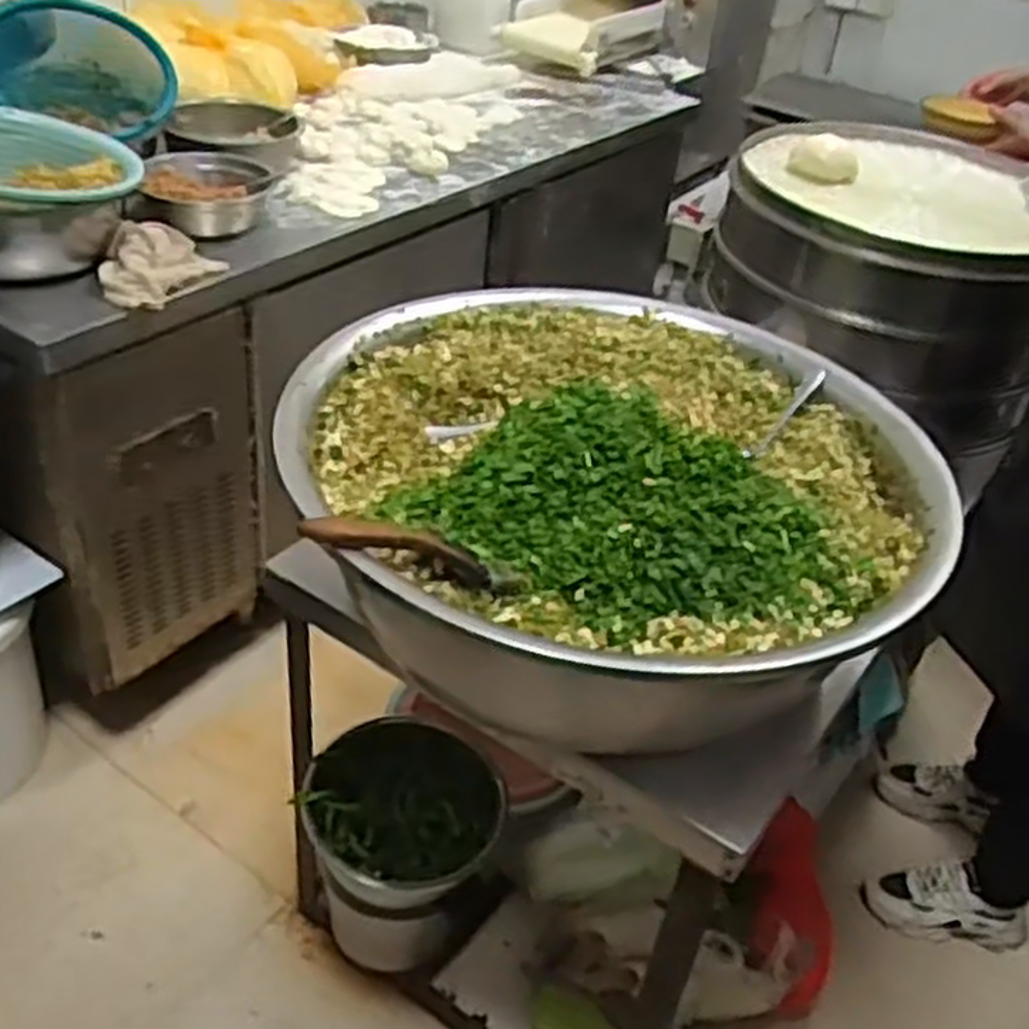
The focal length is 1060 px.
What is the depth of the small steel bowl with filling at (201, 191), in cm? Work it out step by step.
Endpoints: (142, 183), (276, 182)
Actual span ≈ 20.9 cm
Apparent span = sqrt((276 - 142)^2 + (183 - 182)^2) = 134 px
Depth = focal length * actual span / apparent span = 1060 * 20.9 / 134 = 165.3 cm
